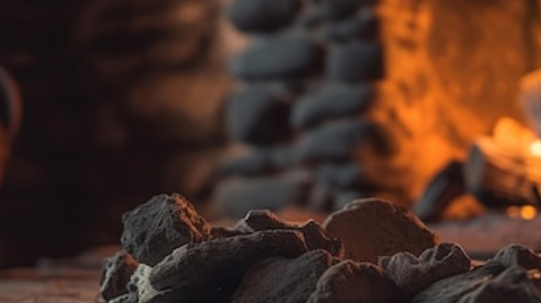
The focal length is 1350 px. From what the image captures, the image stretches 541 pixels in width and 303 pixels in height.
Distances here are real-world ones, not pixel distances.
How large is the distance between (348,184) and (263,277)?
5.83ft

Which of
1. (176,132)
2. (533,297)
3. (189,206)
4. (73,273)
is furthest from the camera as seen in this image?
(176,132)

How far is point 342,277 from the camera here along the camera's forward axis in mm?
2142

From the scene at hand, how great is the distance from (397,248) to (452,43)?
1707 mm

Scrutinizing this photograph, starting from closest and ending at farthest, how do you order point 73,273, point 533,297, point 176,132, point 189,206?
point 533,297, point 189,206, point 73,273, point 176,132

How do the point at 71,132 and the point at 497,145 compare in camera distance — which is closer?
the point at 497,145

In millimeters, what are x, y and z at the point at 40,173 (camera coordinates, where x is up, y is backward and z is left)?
(-83, -5108, 871)

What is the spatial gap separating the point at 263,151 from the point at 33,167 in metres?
1.17

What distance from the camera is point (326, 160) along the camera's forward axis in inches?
162

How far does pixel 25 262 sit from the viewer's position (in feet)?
16.2

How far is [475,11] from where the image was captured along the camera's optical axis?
4.23 meters

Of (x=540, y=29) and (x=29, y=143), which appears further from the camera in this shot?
(x=29, y=143)

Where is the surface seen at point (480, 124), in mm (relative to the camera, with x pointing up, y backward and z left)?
(84, -4241, -661)

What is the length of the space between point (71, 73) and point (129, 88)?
12.4 inches

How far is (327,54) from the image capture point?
13.5ft

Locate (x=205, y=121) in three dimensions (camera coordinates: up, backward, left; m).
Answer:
(0.11, -4.76, 0.23)

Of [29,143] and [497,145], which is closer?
[497,145]

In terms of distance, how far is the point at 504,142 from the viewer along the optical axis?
3.99 metres

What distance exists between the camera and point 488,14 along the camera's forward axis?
13.9 ft

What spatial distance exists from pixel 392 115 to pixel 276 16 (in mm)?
505

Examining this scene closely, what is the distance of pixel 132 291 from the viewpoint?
2608 mm

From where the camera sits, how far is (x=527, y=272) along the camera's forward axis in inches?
78.9

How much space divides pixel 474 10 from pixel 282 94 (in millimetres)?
660
